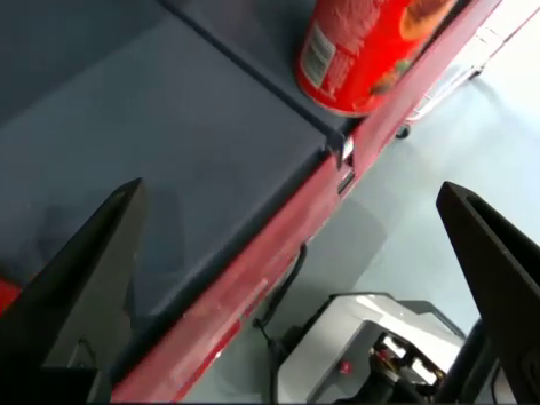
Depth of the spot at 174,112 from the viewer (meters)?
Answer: 0.228
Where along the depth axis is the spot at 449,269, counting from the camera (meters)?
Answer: 1.317
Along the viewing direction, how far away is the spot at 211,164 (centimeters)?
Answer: 21.7
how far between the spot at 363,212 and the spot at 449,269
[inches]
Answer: 14.2
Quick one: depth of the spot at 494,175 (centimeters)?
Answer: 152.0
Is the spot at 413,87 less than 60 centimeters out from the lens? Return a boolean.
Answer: True
